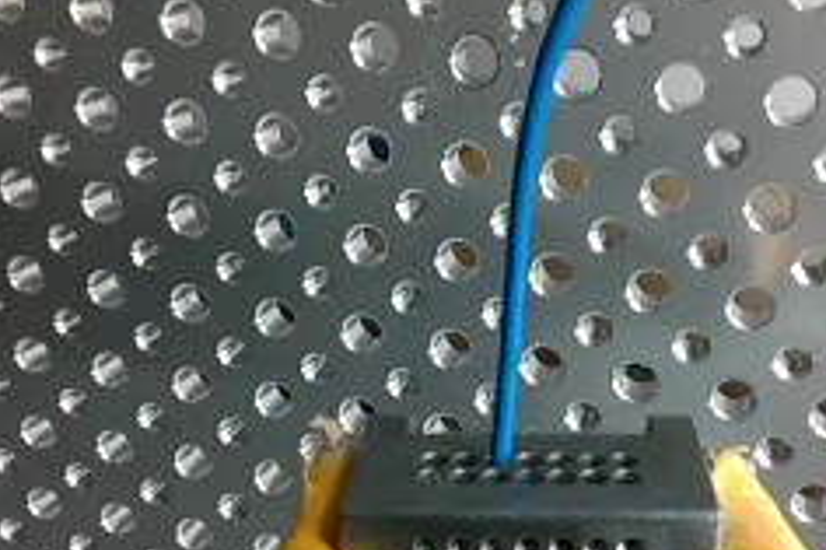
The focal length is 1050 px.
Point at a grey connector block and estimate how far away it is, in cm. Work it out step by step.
Pixel: (582, 523)
Edges: (344, 507), (719, 507)
Apparent size = 719 - 344 = 375 px
Physical size ≈ 4.0 cm
Depth = focal length · physical size / apparent size = 1050 · 4.0 / 375 = 11.2 cm
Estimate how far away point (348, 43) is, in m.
0.206
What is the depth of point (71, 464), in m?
0.258
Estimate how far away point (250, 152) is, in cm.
21.9
